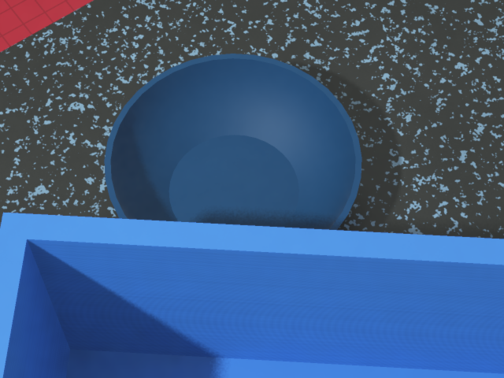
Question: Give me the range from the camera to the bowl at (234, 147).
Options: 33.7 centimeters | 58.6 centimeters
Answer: 58.6 centimeters

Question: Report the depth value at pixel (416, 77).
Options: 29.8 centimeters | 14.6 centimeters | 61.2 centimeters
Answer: 61.2 centimeters

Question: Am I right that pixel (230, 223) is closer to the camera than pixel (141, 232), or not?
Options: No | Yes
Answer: No

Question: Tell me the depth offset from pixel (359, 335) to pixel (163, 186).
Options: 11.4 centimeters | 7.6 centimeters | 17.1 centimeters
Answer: 7.6 centimeters

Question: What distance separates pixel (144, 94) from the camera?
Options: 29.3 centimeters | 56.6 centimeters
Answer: 56.6 centimeters

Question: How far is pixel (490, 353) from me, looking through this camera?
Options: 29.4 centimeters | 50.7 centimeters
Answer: 50.7 centimeters

